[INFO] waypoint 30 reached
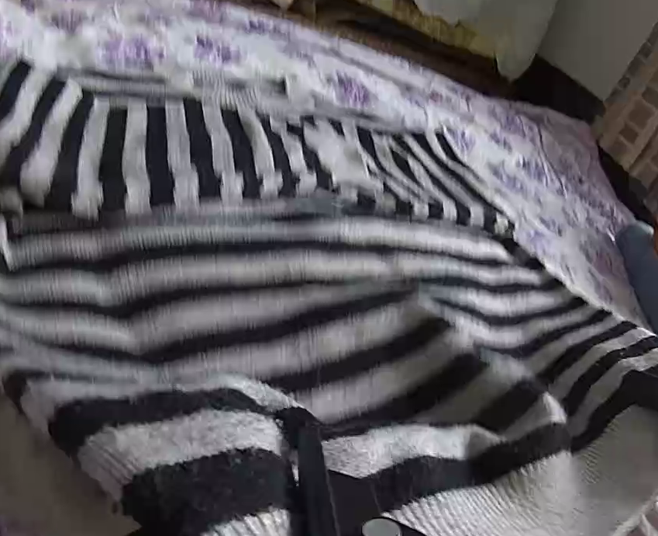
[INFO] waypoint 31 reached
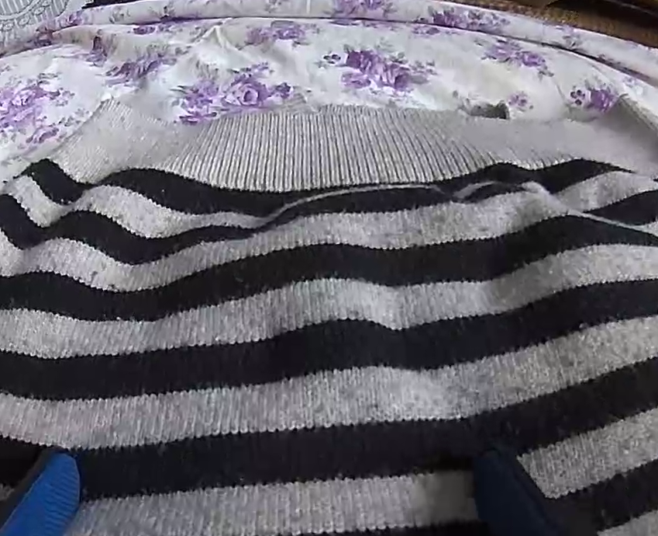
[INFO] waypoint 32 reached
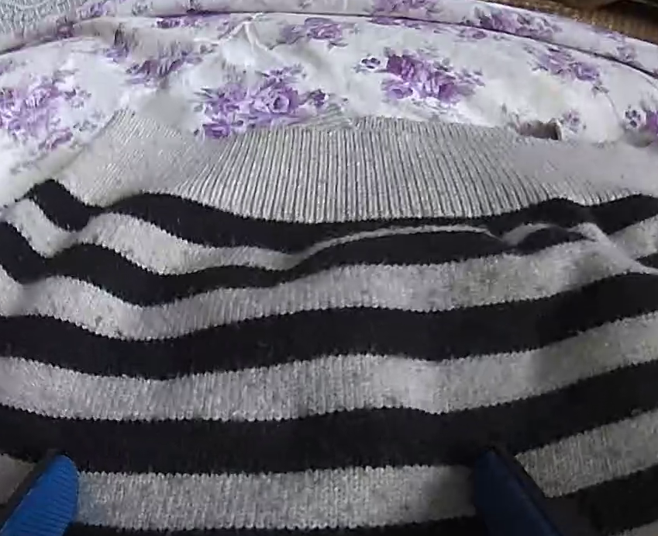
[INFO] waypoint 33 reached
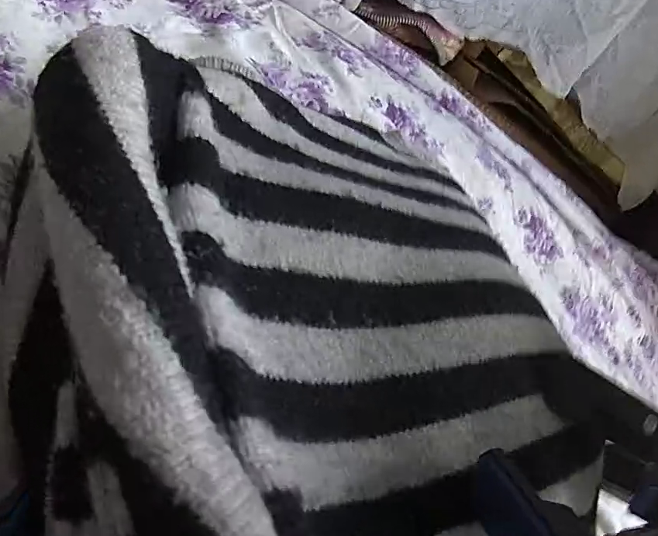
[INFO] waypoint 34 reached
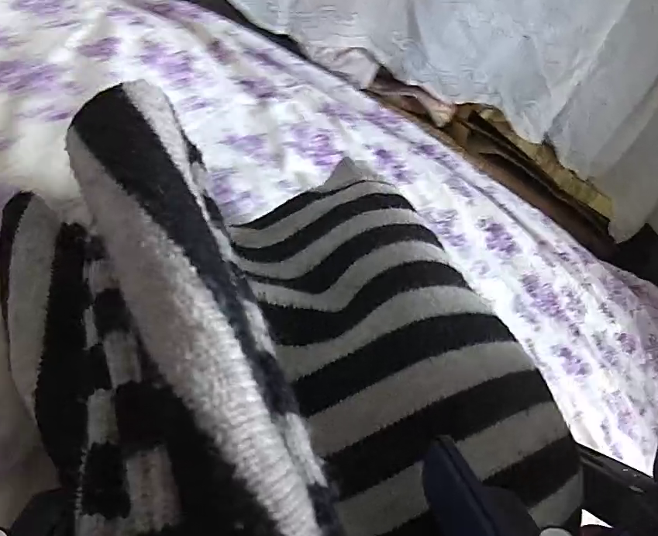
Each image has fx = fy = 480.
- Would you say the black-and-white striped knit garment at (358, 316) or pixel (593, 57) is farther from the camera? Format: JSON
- {"result": "pixel (593, 57)"}
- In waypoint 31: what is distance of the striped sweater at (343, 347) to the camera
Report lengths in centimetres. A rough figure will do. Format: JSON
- {"result_cm": 12}
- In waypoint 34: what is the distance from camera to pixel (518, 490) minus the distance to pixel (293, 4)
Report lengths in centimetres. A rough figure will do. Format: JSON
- {"result_cm": -47}
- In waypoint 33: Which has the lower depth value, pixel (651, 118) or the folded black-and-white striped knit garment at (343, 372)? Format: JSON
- {"result": "folded black-and-white striped knit garment at (343, 372)"}
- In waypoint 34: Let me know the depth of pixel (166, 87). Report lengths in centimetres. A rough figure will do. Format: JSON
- {"result_cm": 36}
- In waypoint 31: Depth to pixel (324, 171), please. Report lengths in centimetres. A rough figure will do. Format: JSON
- {"result_cm": 19}
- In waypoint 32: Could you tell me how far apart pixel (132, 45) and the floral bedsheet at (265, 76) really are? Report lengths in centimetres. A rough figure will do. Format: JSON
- {"result_cm": 12}
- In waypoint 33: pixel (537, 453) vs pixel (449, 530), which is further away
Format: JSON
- {"result": "pixel (537, 453)"}
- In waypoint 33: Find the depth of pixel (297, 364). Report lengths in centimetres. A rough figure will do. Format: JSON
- {"result_cm": 10}
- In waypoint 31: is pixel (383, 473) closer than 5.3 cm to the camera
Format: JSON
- {"result": false}
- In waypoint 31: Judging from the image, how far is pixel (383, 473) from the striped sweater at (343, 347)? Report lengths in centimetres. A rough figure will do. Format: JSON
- {"result_cm": 3}
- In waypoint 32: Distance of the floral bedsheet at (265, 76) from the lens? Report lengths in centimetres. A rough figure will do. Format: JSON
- {"result_cm": 24}
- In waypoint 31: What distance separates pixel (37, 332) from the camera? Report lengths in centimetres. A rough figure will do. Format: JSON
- {"result_cm": 12}
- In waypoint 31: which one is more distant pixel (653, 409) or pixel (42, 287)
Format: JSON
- {"result": "pixel (42, 287)"}
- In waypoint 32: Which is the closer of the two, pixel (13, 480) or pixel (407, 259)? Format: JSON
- {"result": "pixel (13, 480)"}
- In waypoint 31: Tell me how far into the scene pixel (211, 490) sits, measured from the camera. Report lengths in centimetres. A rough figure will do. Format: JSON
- {"result_cm": 9}
